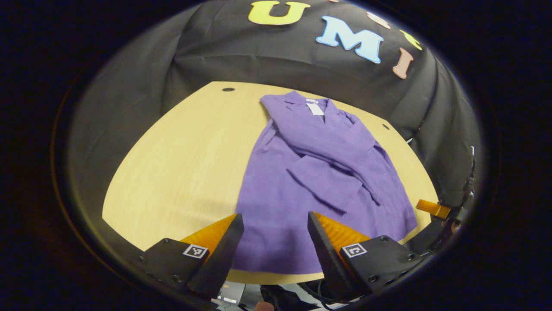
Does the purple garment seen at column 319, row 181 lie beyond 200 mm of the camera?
Yes
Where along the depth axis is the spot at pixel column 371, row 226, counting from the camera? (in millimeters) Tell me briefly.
The spot at pixel column 371, row 226 lies at roughly 189 mm from the camera.
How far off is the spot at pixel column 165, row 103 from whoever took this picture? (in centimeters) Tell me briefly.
The spot at pixel column 165, row 103 has a depth from the camera of 74.8 cm.
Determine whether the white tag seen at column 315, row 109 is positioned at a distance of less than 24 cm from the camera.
No
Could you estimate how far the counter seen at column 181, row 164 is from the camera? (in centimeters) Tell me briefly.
In camera coordinates, the counter seen at column 181, row 164 has a depth of 23.2 cm.
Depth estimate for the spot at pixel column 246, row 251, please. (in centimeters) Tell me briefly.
The spot at pixel column 246, row 251 has a depth from the camera of 14.9 cm.
